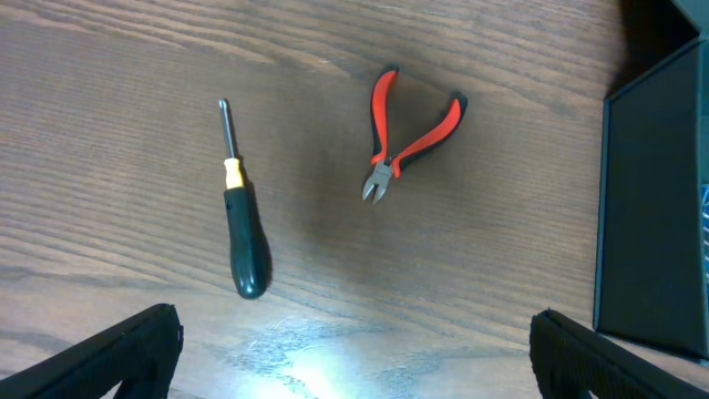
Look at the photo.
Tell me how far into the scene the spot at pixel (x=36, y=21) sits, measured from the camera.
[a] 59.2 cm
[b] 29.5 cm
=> b
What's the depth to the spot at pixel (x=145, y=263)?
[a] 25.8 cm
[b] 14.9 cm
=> a
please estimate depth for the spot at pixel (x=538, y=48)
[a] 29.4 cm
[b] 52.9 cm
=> a
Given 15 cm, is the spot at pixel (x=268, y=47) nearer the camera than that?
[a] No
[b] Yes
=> a
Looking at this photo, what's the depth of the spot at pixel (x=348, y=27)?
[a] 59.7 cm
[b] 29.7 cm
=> b
